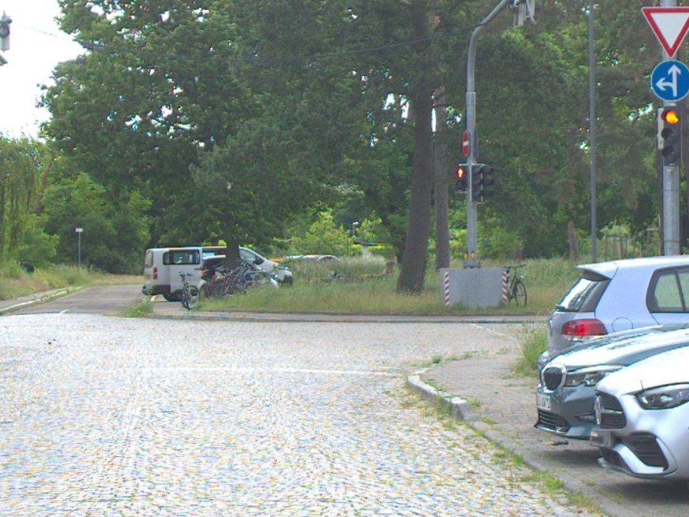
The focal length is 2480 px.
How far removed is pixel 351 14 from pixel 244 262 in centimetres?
1202

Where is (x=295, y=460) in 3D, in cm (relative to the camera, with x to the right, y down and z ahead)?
(-36, 144, 1786)

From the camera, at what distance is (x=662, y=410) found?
15.4 metres

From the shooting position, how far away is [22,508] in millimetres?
14341

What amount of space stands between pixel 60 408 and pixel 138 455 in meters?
5.67

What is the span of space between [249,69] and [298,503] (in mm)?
61374

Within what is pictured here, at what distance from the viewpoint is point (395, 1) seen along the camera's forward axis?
210 feet

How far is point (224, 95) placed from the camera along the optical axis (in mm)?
76141

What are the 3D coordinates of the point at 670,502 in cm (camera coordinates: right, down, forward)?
(203, 151, 1545)

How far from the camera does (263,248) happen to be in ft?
259

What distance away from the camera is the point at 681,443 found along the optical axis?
15159 millimetres

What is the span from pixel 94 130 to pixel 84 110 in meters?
2.02

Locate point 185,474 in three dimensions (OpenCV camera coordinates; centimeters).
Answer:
(-106, 143, 1641)

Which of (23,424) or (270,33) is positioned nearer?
(23,424)

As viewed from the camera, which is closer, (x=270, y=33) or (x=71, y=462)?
(x=71, y=462)

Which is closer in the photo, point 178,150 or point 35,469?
point 35,469

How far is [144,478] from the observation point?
645 inches

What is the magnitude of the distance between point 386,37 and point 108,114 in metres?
14.3

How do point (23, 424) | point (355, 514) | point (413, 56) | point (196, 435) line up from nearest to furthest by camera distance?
point (355, 514)
point (196, 435)
point (23, 424)
point (413, 56)

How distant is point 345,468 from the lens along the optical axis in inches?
679

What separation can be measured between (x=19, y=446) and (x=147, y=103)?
194 feet

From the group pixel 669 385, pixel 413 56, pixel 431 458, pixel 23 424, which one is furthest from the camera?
pixel 413 56

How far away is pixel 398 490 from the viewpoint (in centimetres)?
1564
